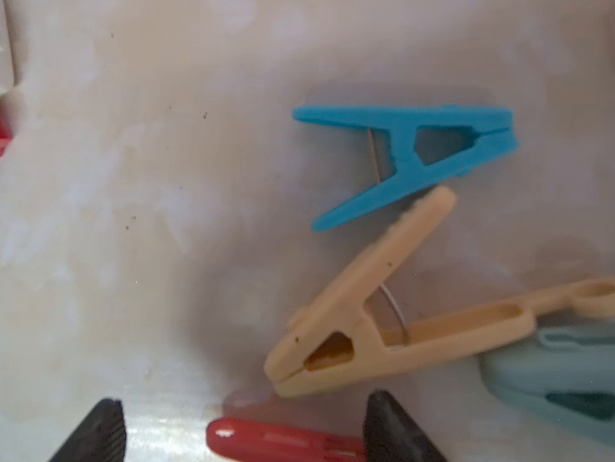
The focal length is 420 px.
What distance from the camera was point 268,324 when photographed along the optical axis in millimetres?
118

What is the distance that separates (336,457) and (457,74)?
95 millimetres

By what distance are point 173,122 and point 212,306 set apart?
0.051 meters

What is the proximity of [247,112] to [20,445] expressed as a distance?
0.122 m

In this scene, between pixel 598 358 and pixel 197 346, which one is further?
pixel 197 346

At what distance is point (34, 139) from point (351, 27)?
0.332 ft

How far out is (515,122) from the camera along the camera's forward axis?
0.357 feet

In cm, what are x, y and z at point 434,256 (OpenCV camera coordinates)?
(3.1, 0.6, 11.3)

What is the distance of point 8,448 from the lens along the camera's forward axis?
0.419 ft

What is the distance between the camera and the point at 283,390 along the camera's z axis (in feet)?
0.357

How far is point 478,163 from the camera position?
102 millimetres

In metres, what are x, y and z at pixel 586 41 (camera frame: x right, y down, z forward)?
(0.065, -0.043, 0.106)

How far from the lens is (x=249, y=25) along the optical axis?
11.2 centimetres

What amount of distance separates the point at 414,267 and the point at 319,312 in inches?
1.10

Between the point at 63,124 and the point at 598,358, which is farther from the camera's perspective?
the point at 63,124

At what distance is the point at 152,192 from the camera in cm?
11.7

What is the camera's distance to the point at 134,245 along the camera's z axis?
0.119 meters

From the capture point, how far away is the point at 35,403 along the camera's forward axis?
12.6 cm

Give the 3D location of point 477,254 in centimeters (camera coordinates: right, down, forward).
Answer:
(4.1, 0.5, 11.2)

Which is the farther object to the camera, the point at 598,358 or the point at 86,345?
the point at 86,345
